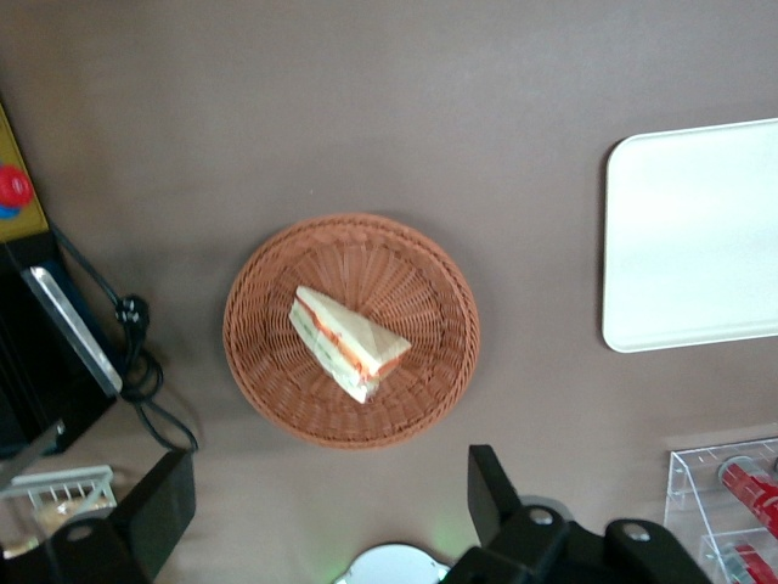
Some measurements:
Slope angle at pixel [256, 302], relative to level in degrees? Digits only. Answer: 57
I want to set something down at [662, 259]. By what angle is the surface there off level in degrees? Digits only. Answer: 1
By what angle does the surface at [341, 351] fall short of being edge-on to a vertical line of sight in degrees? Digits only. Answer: 46
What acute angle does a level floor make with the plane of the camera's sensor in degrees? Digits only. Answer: 18
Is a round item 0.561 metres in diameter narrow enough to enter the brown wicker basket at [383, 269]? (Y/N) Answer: N.
